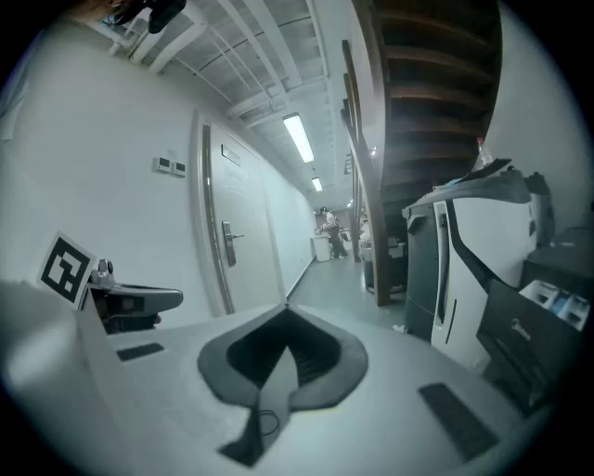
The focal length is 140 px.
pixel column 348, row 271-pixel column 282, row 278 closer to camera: Pixel column 282, row 278.
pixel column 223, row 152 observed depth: 3 ft.
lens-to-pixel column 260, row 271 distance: 5 ft.
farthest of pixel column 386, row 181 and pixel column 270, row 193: Pixel column 270, row 193.
